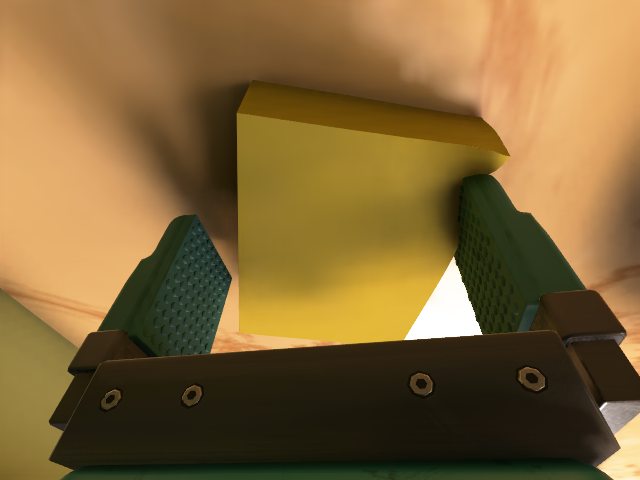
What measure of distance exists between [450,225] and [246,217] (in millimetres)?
72

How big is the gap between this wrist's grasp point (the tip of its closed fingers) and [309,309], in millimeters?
38

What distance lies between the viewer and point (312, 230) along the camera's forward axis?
11.7 cm

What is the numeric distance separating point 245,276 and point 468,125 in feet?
0.317

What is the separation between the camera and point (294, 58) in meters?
0.106

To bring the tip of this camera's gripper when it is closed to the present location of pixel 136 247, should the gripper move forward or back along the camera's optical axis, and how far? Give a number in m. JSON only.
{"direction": "forward", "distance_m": 0.036}

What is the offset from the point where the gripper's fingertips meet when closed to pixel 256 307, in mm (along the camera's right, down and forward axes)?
(-32, 32, 16)

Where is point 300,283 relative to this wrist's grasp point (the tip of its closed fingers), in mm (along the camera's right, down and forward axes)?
(-12, 20, 5)

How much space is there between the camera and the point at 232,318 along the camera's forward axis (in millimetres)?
207

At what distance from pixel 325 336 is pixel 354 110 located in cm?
10.5

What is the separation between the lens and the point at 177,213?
15.1cm

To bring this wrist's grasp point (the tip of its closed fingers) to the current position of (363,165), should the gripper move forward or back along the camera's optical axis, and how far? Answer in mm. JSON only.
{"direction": "back", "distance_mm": 31}

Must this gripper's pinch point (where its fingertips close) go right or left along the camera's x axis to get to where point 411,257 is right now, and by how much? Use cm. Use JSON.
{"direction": "right", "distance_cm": 3.1}

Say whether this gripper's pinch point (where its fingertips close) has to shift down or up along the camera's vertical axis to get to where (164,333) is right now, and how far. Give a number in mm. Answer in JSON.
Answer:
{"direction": "down", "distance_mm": 30}

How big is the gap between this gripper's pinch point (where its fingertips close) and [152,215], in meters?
0.083

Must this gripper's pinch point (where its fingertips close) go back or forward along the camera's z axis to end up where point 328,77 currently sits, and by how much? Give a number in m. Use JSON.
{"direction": "back", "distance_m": 0.021}

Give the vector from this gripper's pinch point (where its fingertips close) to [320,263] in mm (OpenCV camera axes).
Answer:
(-4, 11, -3)

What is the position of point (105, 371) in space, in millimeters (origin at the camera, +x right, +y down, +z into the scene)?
(-47, 29, 73)

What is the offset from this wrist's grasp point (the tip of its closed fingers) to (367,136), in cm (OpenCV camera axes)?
(0.9, -2.7, -3.7)

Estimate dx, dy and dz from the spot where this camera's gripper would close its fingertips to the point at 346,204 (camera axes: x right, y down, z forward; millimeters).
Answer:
(5, -9, -22)
